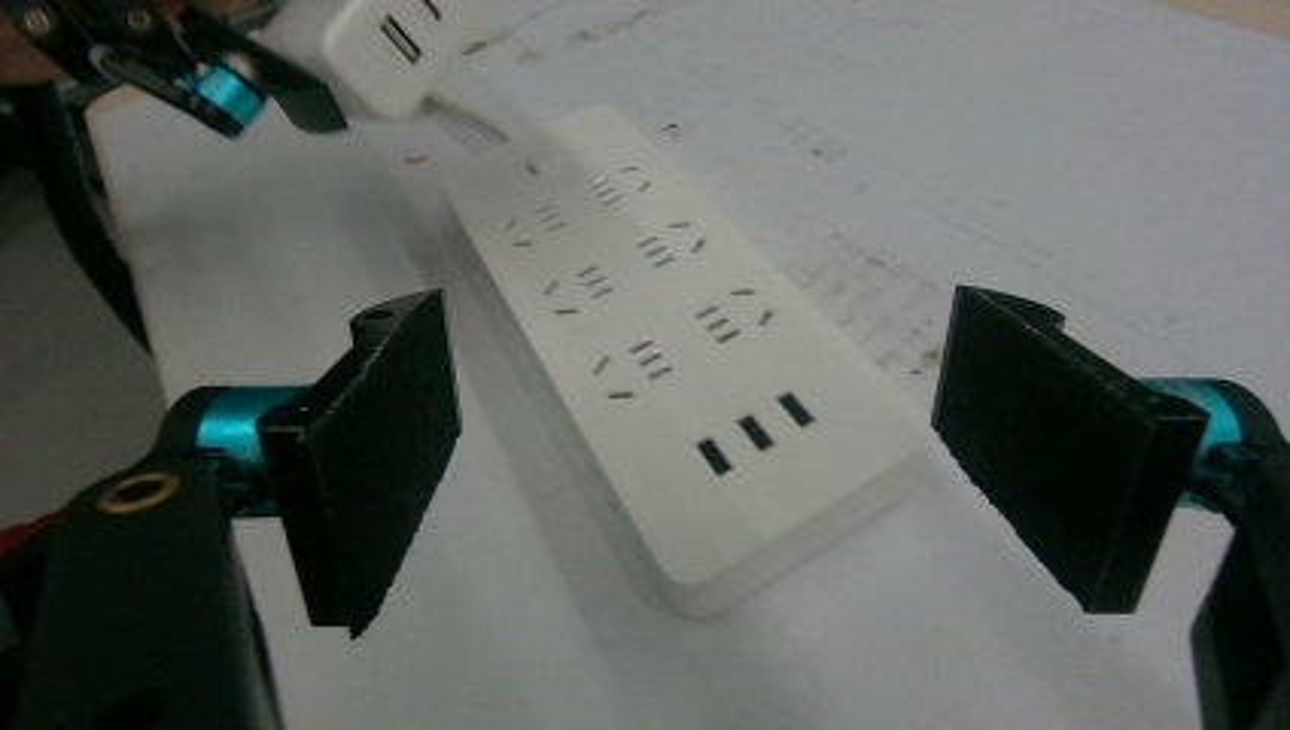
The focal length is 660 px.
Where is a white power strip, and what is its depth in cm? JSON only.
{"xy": [746, 424], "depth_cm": 19.2}
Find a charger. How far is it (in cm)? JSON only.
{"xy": [378, 47], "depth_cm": 19.8}
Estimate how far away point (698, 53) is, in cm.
37.6
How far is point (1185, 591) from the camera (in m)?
0.176
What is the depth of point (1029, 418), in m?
0.088
